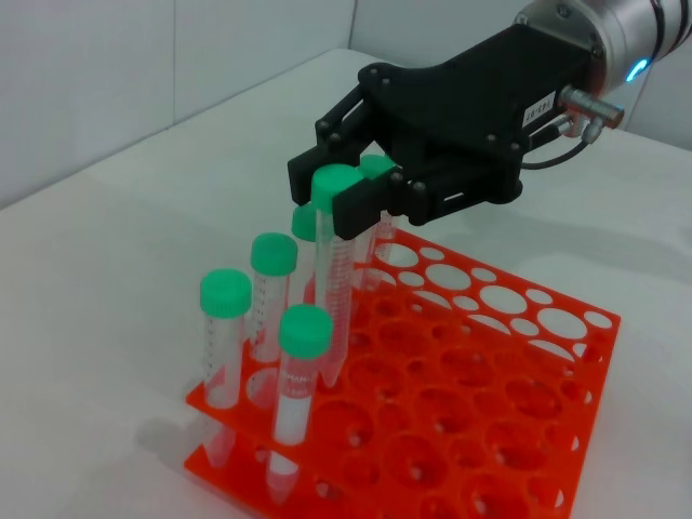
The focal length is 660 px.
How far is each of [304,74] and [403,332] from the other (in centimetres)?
53.9

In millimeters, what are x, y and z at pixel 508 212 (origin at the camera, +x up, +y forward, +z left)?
(47, 614, -158)

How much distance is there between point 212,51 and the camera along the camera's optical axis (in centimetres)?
66.4

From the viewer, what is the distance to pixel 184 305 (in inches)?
16.96

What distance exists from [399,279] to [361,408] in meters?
0.124

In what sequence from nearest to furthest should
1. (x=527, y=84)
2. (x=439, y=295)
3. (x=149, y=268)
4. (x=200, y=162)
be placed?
(x=527, y=84)
(x=439, y=295)
(x=149, y=268)
(x=200, y=162)

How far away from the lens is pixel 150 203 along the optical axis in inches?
20.62

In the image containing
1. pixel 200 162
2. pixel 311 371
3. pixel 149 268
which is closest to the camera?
pixel 311 371

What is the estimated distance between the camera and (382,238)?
42.5 cm

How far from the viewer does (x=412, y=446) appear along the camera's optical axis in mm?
299

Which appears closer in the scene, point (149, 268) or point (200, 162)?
point (149, 268)

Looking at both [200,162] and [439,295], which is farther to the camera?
[200,162]

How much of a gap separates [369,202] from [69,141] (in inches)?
13.95

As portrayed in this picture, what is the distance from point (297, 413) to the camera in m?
0.273

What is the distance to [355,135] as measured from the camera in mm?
301

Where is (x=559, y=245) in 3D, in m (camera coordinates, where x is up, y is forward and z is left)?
(0.014, 0.578, -0.192)

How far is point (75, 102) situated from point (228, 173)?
0.445ft

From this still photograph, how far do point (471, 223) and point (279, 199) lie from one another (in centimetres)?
17.2

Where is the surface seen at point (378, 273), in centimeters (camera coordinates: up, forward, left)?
(-0.7, 41.4, -2.5)

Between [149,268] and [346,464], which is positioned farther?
[149,268]

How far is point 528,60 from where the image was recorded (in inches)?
12.12

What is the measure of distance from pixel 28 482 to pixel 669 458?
0.347m

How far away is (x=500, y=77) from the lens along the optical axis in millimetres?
299
